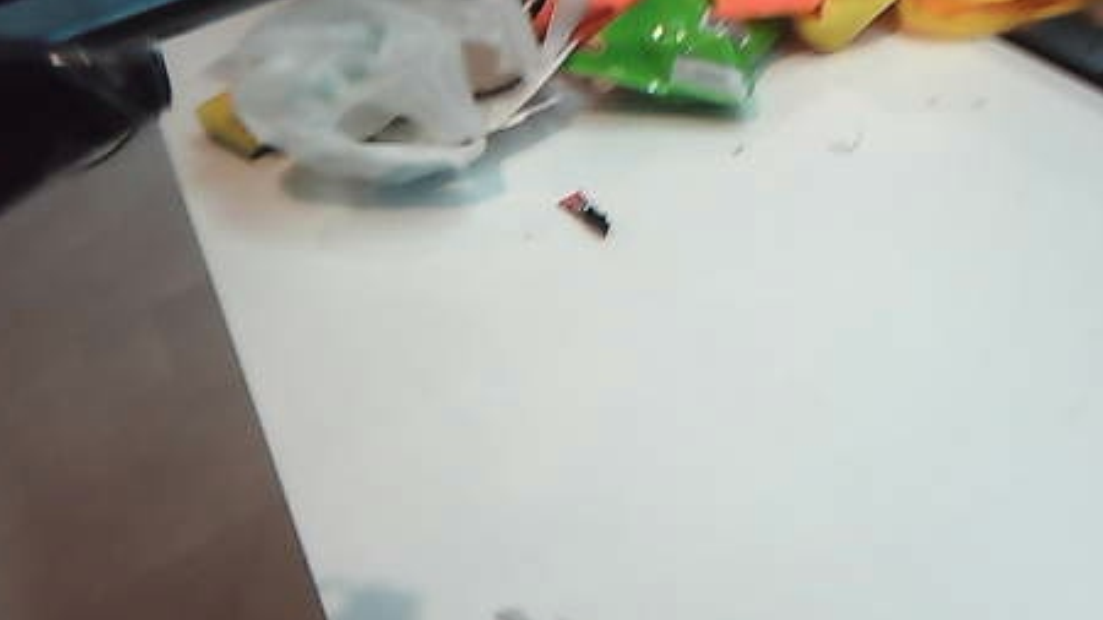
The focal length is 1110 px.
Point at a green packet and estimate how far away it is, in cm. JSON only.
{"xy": [667, 50], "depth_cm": 77.7}
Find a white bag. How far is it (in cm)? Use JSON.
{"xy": [356, 77], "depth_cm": 75.0}
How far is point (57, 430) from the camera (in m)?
1.77
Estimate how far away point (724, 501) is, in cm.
53.0
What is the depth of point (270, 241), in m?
0.77
